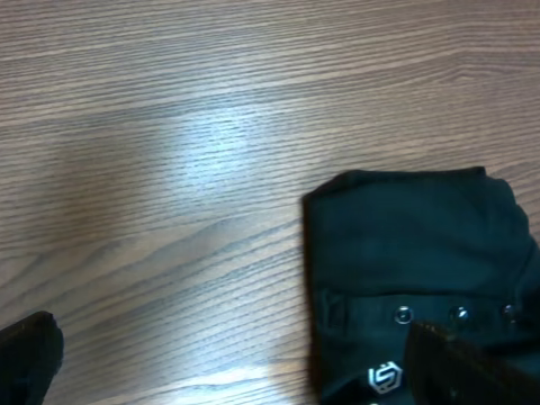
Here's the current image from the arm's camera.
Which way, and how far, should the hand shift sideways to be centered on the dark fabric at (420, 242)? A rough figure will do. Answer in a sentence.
The left-right offset of the dark fabric at (420, 242) with respect to the end effector is 6 in to the right.
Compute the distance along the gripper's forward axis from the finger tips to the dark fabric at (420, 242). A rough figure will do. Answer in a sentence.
Along where the gripper points, the separation between its tips and the dark fabric at (420, 242) is 7 in.
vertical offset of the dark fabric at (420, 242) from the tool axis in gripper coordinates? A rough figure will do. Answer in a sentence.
The gripper's vertical error to the dark fabric at (420, 242), expressed in its own frame, is 3 in down.
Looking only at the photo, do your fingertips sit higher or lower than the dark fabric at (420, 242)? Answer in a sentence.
The fingertips are lower in the photo.
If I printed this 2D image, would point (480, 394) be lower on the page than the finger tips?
Yes.
